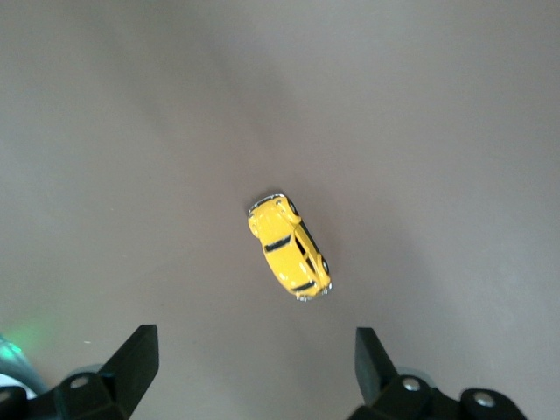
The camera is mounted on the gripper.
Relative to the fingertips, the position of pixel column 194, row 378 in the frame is lower.
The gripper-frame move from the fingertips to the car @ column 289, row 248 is 2 cm right, 1 cm up and 15 cm forward.
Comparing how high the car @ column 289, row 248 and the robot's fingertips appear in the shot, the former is higher.
